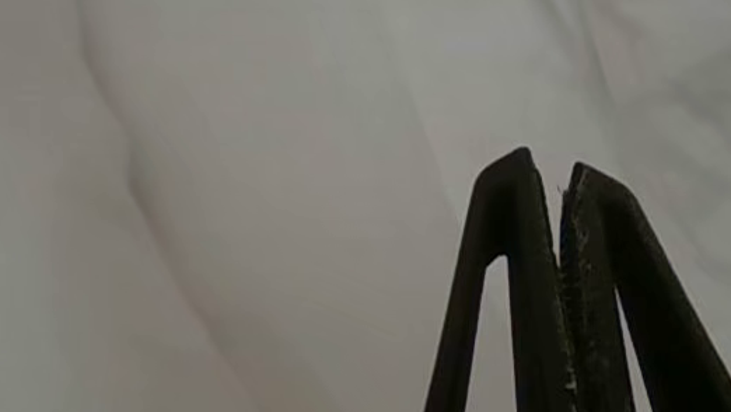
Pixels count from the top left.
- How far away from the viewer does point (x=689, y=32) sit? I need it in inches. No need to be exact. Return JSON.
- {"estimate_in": 10}
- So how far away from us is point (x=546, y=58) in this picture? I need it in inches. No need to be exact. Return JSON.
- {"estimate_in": 12}
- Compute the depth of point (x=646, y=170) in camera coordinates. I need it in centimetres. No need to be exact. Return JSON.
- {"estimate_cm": 28}
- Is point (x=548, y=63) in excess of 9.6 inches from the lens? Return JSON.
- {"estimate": true}
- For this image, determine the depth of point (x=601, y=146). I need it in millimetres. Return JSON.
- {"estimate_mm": 294}
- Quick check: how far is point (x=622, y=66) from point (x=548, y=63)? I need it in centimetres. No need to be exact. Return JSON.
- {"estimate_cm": 4}
